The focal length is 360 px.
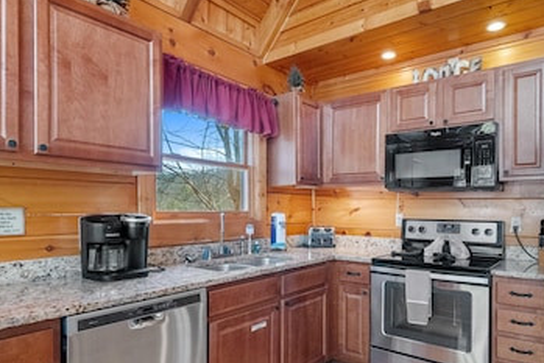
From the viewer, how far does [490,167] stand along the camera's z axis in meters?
2.37

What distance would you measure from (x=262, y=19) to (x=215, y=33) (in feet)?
2.02

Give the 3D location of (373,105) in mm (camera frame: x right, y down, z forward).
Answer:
(901, -634, 3119)

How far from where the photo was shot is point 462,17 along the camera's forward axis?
2614mm

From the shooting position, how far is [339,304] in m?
2.75

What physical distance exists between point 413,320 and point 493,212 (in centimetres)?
111

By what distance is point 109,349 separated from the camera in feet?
4.88

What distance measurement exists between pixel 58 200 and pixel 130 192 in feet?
1.32

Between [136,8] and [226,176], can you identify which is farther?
[226,176]

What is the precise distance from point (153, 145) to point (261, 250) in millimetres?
1397

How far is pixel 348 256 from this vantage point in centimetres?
276

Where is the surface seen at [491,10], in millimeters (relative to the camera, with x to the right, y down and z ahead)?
(1541, -1166, 2490)

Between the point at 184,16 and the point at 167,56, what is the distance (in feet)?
1.61

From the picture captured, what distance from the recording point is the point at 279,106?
337 cm

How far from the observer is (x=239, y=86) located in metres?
3.04

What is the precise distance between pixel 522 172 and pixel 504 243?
1.92 ft

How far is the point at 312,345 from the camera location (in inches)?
101

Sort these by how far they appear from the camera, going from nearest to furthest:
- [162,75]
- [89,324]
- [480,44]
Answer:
[89,324] → [162,75] → [480,44]

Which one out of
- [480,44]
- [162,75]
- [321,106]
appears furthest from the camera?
[321,106]

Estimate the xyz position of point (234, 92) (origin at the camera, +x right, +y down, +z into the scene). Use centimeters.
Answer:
(-26, -67, 299)

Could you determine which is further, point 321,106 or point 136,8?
point 321,106

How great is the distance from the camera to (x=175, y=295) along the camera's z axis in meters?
1.74
